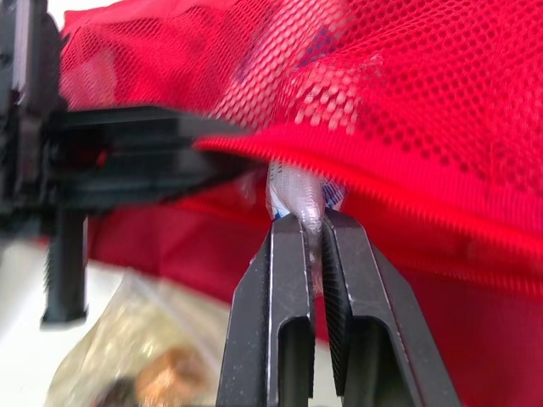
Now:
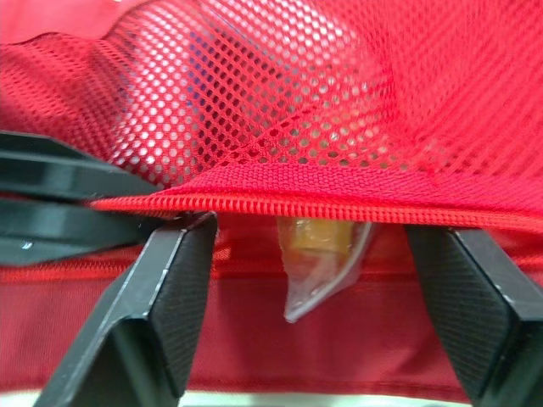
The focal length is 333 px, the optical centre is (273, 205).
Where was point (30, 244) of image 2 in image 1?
moved
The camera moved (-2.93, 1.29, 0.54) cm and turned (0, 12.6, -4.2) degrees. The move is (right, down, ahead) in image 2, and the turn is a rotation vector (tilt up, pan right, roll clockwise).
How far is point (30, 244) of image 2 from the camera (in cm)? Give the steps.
Match in image 1: it moved, so can't triangulate
Depth ~ 8.5 cm
